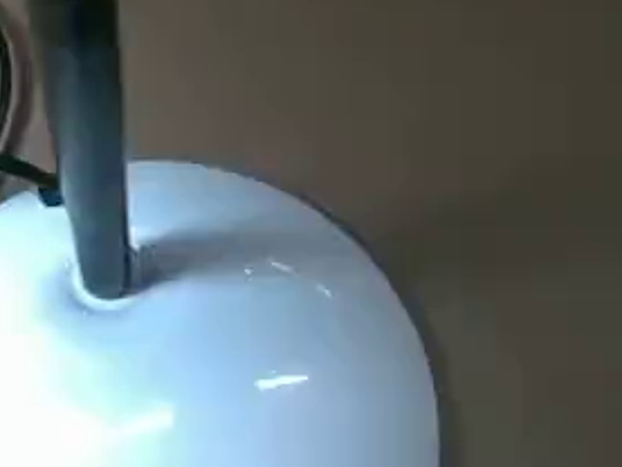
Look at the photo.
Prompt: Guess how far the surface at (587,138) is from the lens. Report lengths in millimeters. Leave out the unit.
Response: 264

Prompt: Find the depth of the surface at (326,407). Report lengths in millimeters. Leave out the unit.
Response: 208

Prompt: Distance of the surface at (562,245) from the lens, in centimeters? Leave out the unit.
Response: 24.9

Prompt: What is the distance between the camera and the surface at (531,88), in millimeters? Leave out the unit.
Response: 268

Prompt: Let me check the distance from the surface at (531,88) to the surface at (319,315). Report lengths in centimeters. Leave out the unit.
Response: 10.1

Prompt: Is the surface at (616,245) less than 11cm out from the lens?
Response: no

